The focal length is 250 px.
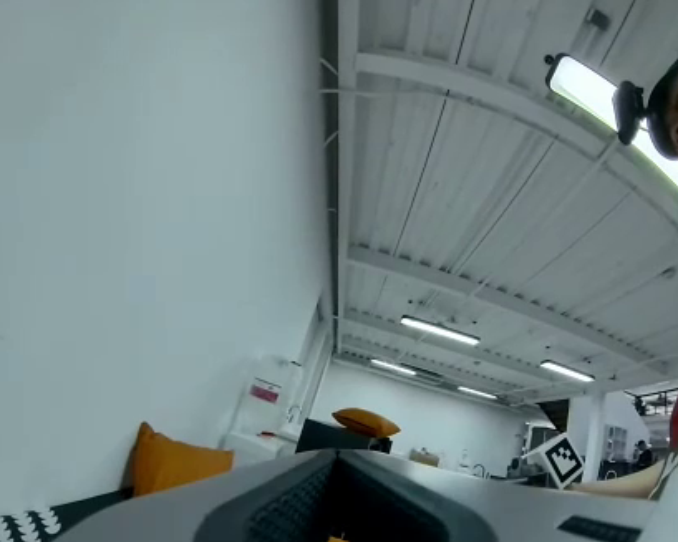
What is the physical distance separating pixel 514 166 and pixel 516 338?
2.51m

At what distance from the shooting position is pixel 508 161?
1.38m

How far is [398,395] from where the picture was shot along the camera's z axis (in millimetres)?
4237

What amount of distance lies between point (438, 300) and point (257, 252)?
7.782 ft

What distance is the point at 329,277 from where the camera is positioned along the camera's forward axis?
2759 mm

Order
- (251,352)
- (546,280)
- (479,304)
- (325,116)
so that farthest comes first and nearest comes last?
1. (479,304)
2. (546,280)
3. (325,116)
4. (251,352)

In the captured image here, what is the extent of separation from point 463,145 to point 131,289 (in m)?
1.73

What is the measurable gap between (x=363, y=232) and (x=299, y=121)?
136.2 cm

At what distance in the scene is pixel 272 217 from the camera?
3.729 ft

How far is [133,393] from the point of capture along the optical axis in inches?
18.27

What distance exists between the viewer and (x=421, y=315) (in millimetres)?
3251

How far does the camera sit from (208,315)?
2.536 feet

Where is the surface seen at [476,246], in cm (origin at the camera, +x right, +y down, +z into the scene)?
(115.8, -24.6, 202.4)

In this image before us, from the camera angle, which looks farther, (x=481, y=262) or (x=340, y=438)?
(x=481, y=262)

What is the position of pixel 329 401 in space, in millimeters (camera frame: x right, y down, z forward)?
(-179, 2348, 4098)

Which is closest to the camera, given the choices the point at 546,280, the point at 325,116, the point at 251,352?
the point at 251,352

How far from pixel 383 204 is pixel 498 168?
88.1 cm

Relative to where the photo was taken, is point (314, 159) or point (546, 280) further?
point (546, 280)

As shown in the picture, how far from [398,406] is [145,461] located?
4520 mm

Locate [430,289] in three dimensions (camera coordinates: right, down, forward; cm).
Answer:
(101.2, 18.0, 271.7)

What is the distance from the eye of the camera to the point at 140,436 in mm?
467

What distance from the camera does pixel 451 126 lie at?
53.64 inches

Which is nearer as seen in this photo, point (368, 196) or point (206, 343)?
point (206, 343)
